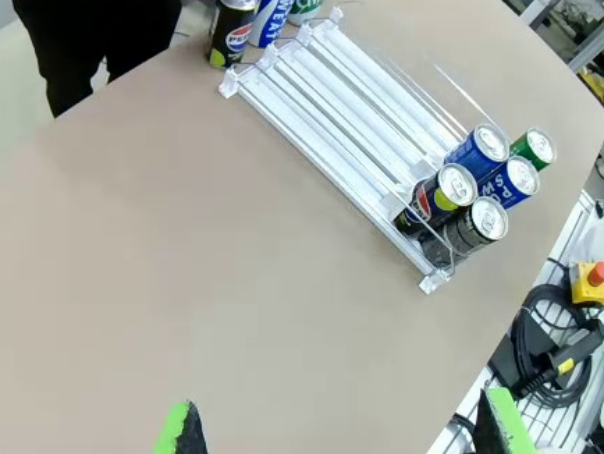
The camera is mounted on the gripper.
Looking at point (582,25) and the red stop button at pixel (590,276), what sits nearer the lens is the red stop button at pixel (590,276).
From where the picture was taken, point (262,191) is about 60.4 centimeters away.
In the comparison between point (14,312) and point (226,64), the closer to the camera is point (14,312).
